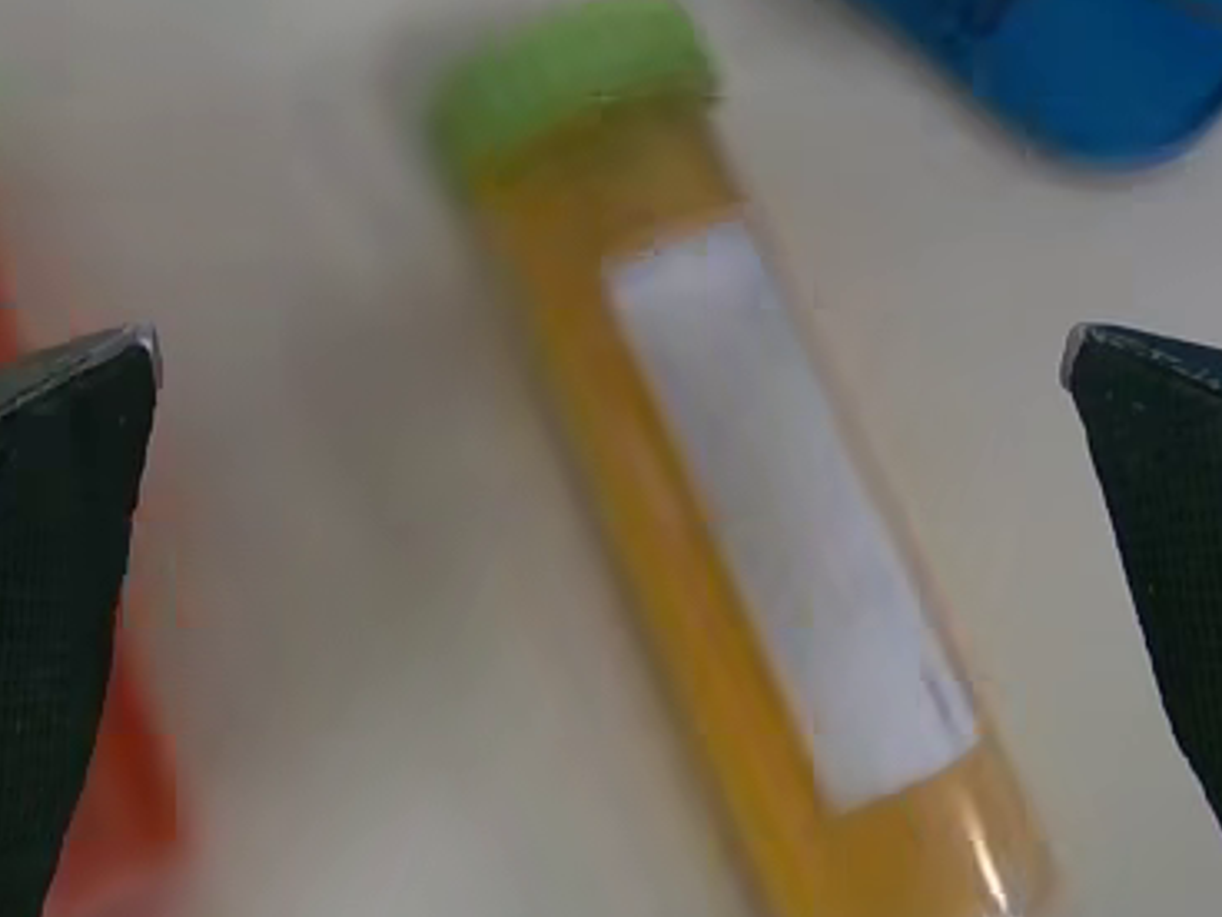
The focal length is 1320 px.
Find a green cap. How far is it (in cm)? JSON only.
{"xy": [622, 48], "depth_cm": 14.8}
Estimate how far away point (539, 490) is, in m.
0.158
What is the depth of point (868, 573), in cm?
13.4
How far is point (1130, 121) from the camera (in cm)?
16.5
